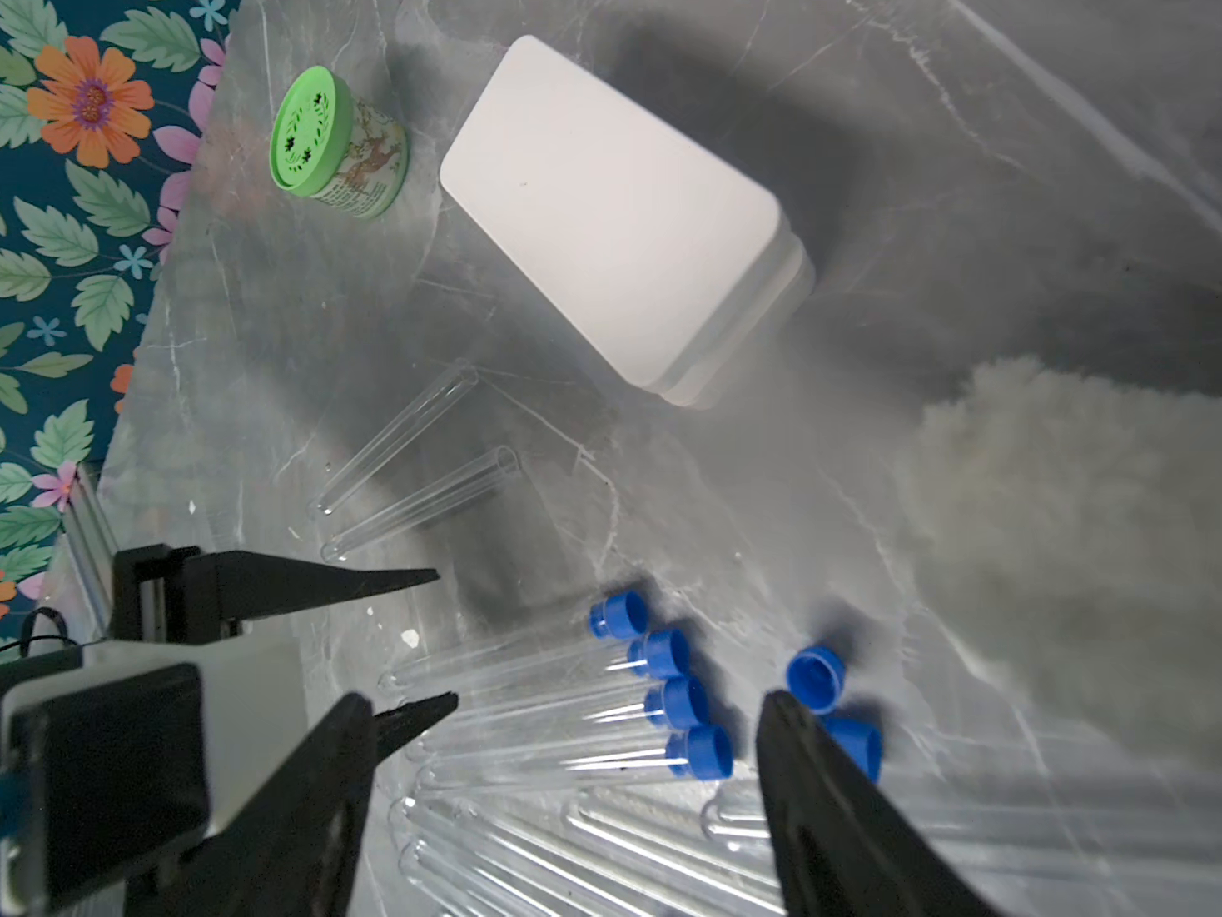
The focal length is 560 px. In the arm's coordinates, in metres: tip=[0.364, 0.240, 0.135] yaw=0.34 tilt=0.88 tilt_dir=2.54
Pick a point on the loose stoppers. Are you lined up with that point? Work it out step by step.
Loose stoppers: pixel (816, 677)
Where the gripper would land if it went straight down: (761, 629)
Error right in the image ≈ 0.018 m
Error up in the image ≈ -0.009 m
Image right, in the arm's axes = (cos(yaw), sin(yaw)) = (cos(0.34), sin(0.34)) = (0.943, 0.333)
Image up, in the arm's axes = (-sin(yaw), cos(yaw)) = (-0.333, 0.943)
Move = error right × image right + error up × image up = 0.018 × (0.943, 0.333) + (-0.009) × (-0.333, 0.943) = (0.020, -0.002) m
Target = tip + move = (0.364, 0.240) + (0.020, -0.002) = (0.384, 0.238) m
Length of the move = √(0.020² + (-0.002)²) = 0.02010 m
Lined up (within 0.02 m)? 0.02010 ≥ 0.02, so no
